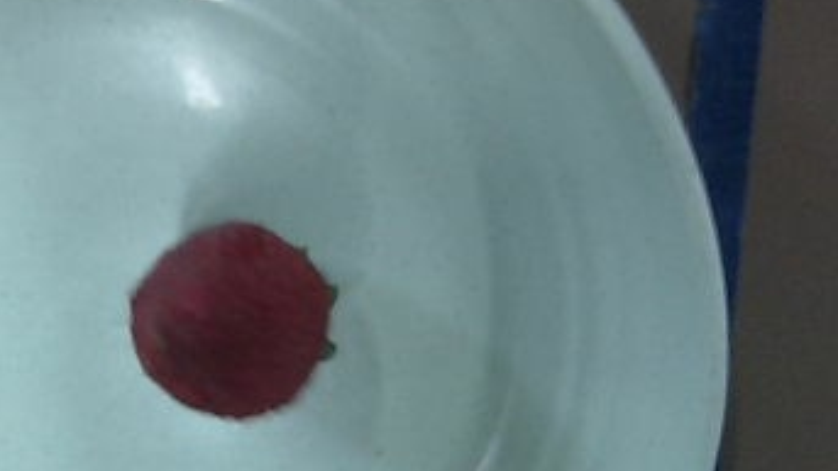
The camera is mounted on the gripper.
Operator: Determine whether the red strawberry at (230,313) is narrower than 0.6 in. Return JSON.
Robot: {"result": false}
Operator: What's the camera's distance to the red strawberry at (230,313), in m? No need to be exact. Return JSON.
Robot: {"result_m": 0.18}
